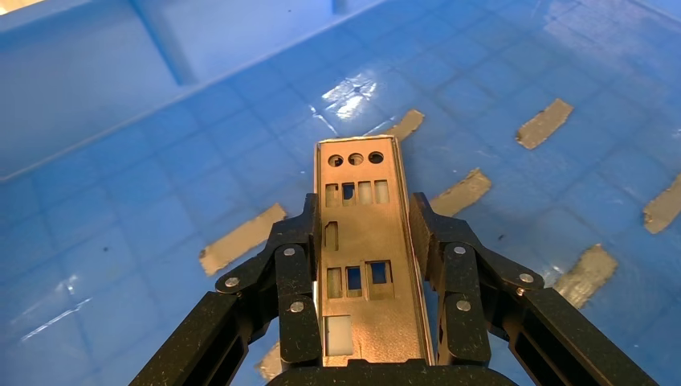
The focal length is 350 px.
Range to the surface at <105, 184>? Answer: 0.208 metres
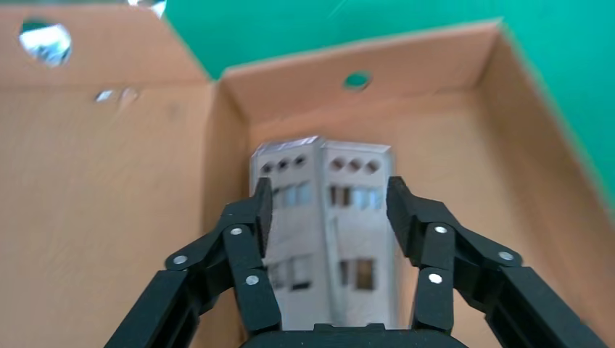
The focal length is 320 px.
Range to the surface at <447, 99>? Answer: 0.255 metres
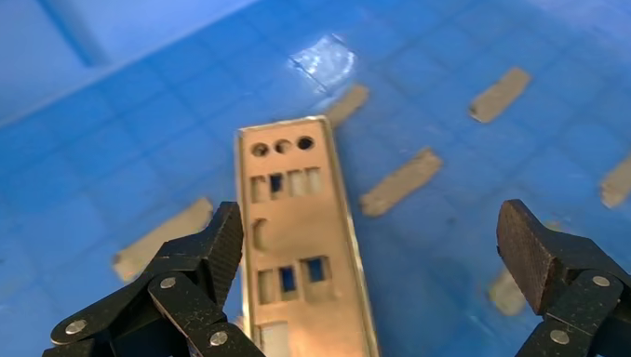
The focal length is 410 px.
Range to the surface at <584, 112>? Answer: 0.216 metres
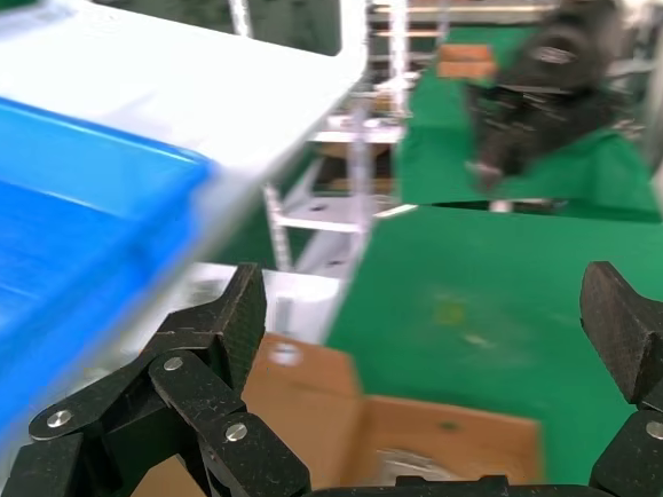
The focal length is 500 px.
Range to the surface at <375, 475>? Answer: 0.521 metres
